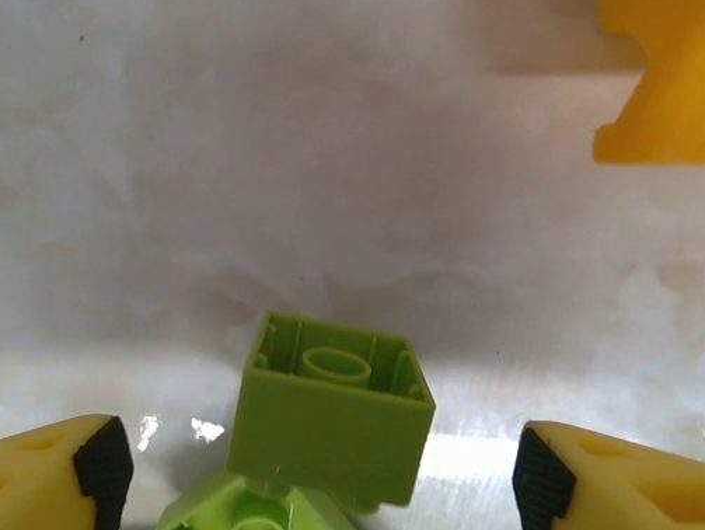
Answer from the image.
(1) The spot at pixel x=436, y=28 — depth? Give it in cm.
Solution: 10.7
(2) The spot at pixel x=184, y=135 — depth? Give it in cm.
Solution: 11.0
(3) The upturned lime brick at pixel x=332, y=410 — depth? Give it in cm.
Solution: 8.9
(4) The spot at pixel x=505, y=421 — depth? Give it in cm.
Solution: 12.6
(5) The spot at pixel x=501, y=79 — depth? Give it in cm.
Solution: 11.0
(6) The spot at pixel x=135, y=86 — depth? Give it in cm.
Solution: 10.7
